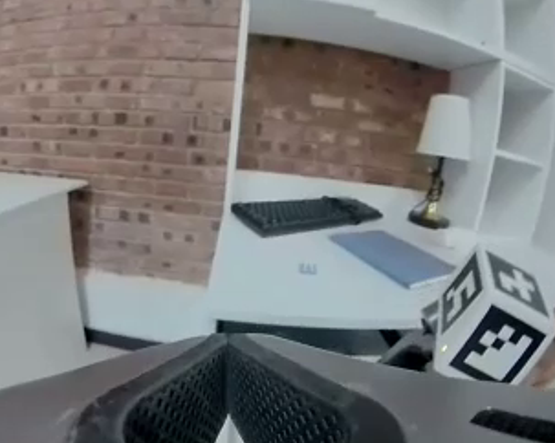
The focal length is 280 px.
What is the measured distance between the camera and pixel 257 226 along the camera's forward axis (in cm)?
55.9

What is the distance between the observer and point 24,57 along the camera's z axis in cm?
64.9

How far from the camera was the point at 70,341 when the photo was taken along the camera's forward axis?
0.840 meters

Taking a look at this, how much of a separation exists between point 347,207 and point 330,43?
542 millimetres

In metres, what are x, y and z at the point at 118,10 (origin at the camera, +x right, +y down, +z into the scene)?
(-0.504, -0.713, 0.669)

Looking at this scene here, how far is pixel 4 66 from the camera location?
639 millimetres

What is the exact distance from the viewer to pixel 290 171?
932 mm

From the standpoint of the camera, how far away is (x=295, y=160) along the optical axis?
922mm

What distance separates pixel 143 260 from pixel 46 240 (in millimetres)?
375

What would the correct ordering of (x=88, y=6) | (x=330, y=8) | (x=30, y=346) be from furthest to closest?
(x=88, y=6), (x=30, y=346), (x=330, y=8)

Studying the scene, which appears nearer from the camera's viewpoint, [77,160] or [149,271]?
[77,160]

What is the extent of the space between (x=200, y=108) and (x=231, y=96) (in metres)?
0.110

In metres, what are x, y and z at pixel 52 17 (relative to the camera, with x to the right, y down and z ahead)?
(-0.772, -0.735, 0.623)

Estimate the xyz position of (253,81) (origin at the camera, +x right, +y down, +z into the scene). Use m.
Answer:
(-0.064, -0.448, 0.820)

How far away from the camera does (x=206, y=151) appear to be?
875 mm

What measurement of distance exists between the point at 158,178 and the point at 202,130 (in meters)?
0.226

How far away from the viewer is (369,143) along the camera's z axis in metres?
0.938

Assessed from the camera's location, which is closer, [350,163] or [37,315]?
[37,315]

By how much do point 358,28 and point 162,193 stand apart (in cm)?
78.8

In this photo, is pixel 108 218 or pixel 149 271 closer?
pixel 108 218

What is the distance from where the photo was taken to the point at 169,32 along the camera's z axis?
2.387 feet

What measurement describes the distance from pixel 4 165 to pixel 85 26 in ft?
2.134

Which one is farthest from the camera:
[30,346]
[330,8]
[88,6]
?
[88,6]
